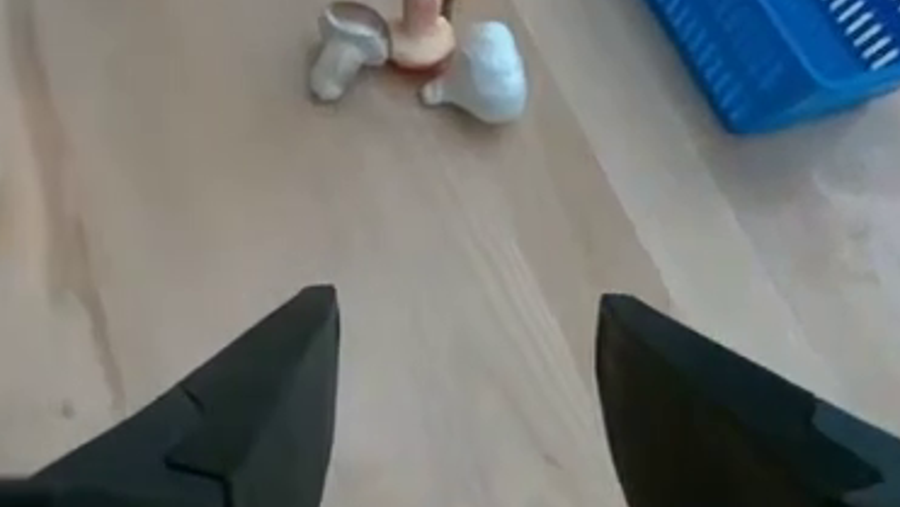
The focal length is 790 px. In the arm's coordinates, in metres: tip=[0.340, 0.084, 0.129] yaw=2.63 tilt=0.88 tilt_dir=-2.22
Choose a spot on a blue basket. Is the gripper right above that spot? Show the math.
Blue basket: pixel (816, 1)
Where the gripper would land: (359, 477)
Gap right in the picture: about 0.216 m
Gap up in the picture: about 0.224 m
Picture right, in the arm's axes = (cos(yaw), sin(yaw)) = (cos(2.63), sin(2.63)) = (-0.872, 0.490)
Picture up, in the arm's axes = (-sin(yaw), cos(yaw)) = (-0.490, -0.872)
Move = gap right * picture right + gap up * picture up = 0.216 * (-0.872, 0.490) + 0.224 * (-0.490, -0.872) = (-0.298, -0.089) m
Goal = tip + move = (0.340, 0.084) + (-0.298, -0.089) = (0.042, -0.005) m
Distance to move = sqrt((-0.298)^2 + (-0.089)^2) = 0.311 m
Lined up (within 0.02 m)? 0.311 >= 0.02, so no
